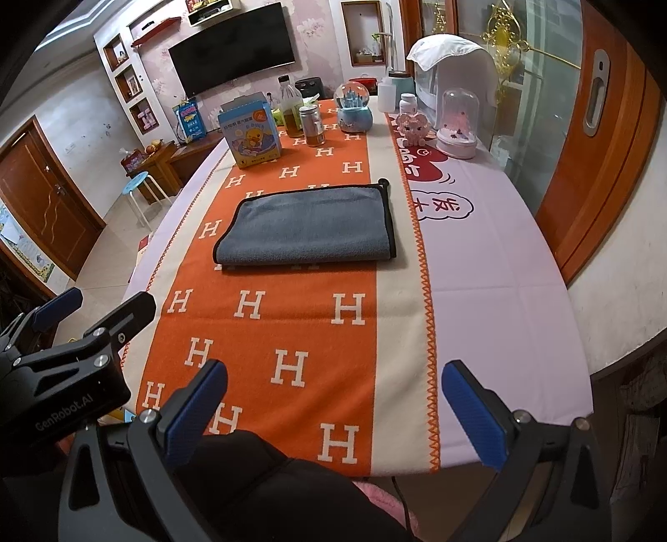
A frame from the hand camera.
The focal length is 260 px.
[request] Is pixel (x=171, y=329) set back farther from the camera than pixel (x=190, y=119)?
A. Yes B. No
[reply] B.
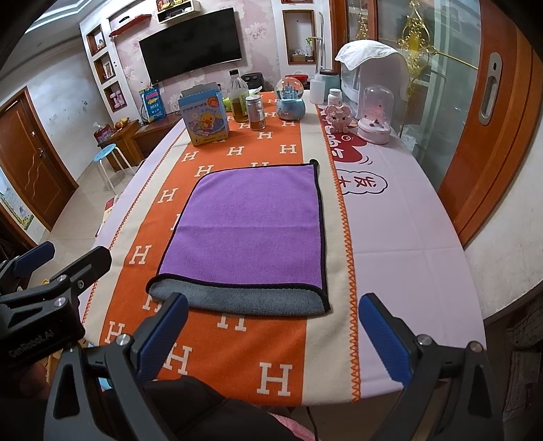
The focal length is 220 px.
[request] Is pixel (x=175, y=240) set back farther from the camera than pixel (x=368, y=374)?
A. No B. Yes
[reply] B.
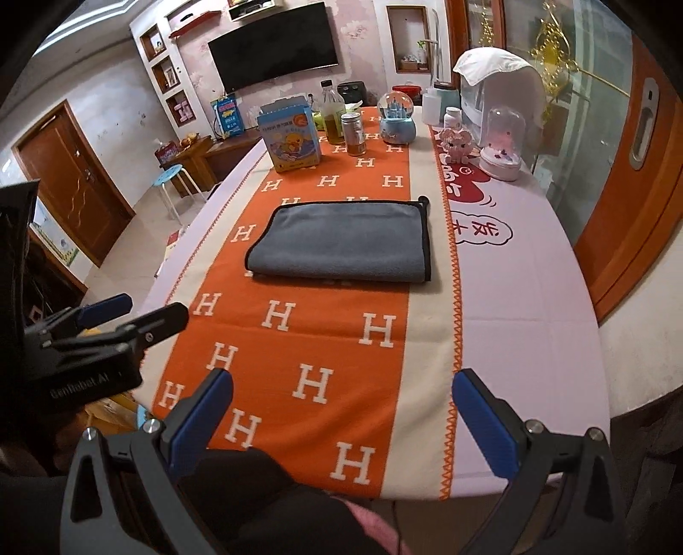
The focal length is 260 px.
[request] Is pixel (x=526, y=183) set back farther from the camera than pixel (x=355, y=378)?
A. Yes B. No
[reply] A.
